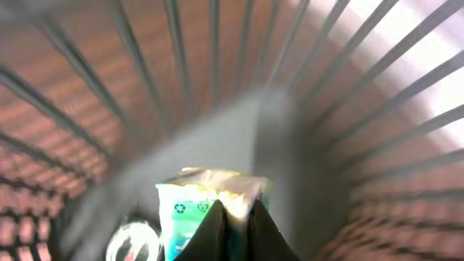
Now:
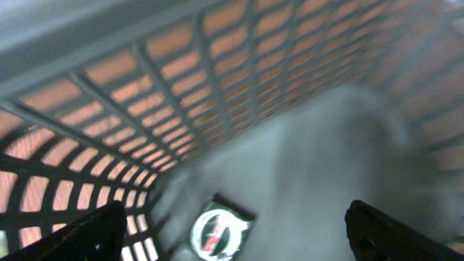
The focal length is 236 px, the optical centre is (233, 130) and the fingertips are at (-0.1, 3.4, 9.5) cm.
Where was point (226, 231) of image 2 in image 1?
[143, 250]
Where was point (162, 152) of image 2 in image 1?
[72, 177]
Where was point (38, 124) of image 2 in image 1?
out of view
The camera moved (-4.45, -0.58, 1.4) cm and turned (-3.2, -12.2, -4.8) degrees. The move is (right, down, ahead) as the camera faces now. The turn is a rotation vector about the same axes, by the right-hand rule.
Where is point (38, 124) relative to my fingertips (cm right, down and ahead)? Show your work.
Match in image 1: out of view, so can't triangulate
Depth: about 13.5 cm
Right of the camera: about -11.3 cm
Down from the camera: about -0.4 cm
Offset = (right, down, depth) - fingertips = (-11.3, -0.4, 13.5) - (-0.1, 3.4, 9.5) = (-11.2, -3.8, 4.0) cm
Would closing now pinch that exact spot? no
